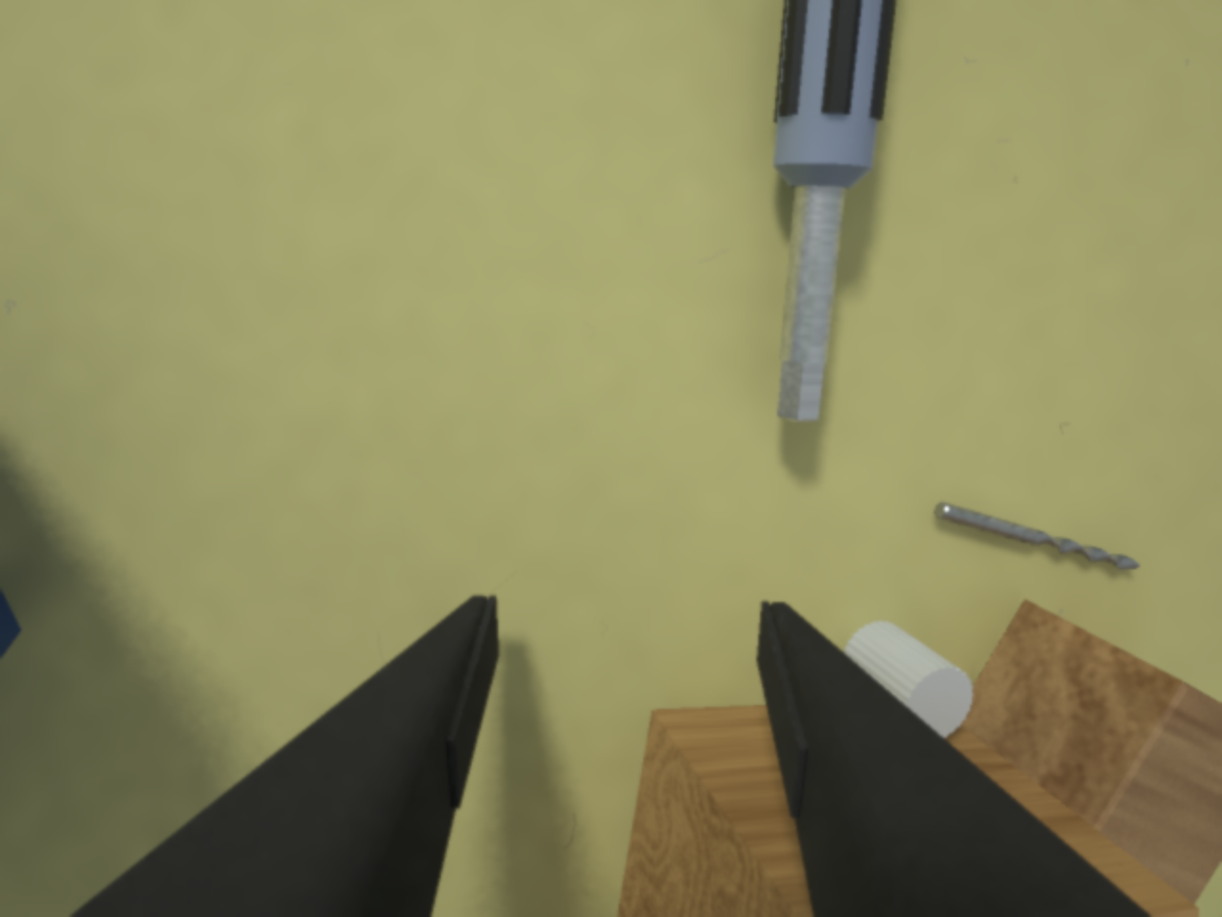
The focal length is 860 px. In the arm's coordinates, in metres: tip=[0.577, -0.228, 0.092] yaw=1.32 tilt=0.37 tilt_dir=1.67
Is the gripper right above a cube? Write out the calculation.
Cube: at (1108, 742)
Going straight down, the gripper lands at: (596, 588)
Offset right in the picture ≈ 0.089 m
Offset up in the picture ≈ -0.028 m
Picture right, in the arm's axes = (cos(yaw), sin(yaw)) = (cos(1.32), sin(1.32)) = (0.248, 0.969)
Picture up, in the arm's axes = (-sin(yaw), cos(yaw)) = (-0.969, 0.248)
Move = offset right × picture right + offset up × picture up = 0.089 × (0.248, 0.969) + (-0.028) × (-0.969, 0.248) = (0.049, 0.079) m
Goal = tip + move = (0.577, -0.228) + (0.049, 0.079) = (0.626, -0.149) m
Length of the move = √(0.049² + 0.079²) = 0.093 m
Lined up (within 0.02 m)? 0.093 ≥ 0.02, so no
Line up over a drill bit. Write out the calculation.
Drill bit: at (1028, 535)
Going straight down, the gripper lands at: (596, 588)
Offset right in the picture ≈ 0.092 m
Offset up in the picture ≈ 0.002 m
Picture right, in the arm's axes = (cos(yaw), sin(yaw)) = (cos(1.32), sin(1.32)) = (0.248, 0.969)
Picture up, in the arm's axes = (-sin(yaw), cos(yaw)) = (-0.969, 0.248)
Move = offset right × picture right + offset up × picture up = 0.092 × (0.248, 0.969) + 0.002 × (-0.969, 0.248) = (0.021, 0.090) m
Goal = tip + move = (0.577, -0.228) + (0.021, 0.090) = (0.598, -0.138) m
Length of the move = √(0.021² + 0.090²) = 0.092 m
Lined up already (within 0.02 m)? 0.092 ≥ 0.02, so no
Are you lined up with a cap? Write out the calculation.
Cap: at (913, 675)
Going straight down, the gripper lands at: (596, 588)
Offset right in the picture ≈ 0.056 m
Offset up in the picture ≈ -0.017 m
Picture right, in the arm's axes = (cos(yaw), sin(yaw)) = (cos(1.32), sin(1.32)) = (0.248, 0.969)
Picture up, in the arm's axes = (-sin(yaw), cos(yaw)) = (-0.969, 0.248)
Move = offset right × picture right + offset up × picture up = 0.056 × (0.248, 0.969) + (-0.017) × (-0.969, 0.248) = (0.030, 0.050) m
Goal = tip + move = (0.577, -0.228) + (0.030, 0.050) = (0.607, -0.178) m
Length of the move = √(0.030² + 0.050²) = 0.058 m
Lined up (within 0.02 m)? 0.058 ≥ 0.02, so no
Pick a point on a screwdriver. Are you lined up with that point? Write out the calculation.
Screwdriver: at (823, 163)
Going straight down, the gripper lands at: (596, 588)
Offset right in the picture ≈ 0.030 m
Offset up in the picture ≈ 0.071 m
Picture right, in the arm's axes = (cos(yaw), sin(yaw)) = (cos(1.32), sin(1.32)) = (0.248, 0.969)
Picture up, in the arm's axes = (-sin(yaw), cos(yaw)) = (-0.969, 0.248)
Move = offset right × picture right + offset up × picture up = 0.030 × (0.248, 0.969) + 0.071 × (-0.969, 0.248) = (-0.061, 0.047) m
Goal = tip + move = (0.577, -0.228) + (-0.061, 0.047) = (0.516, -0.181) m
Length of the move = √((-0.061)² + 0.047²) = 0.077 m
Lined up (within 0.02 m)? 0.077 ≥ 0.02, so no
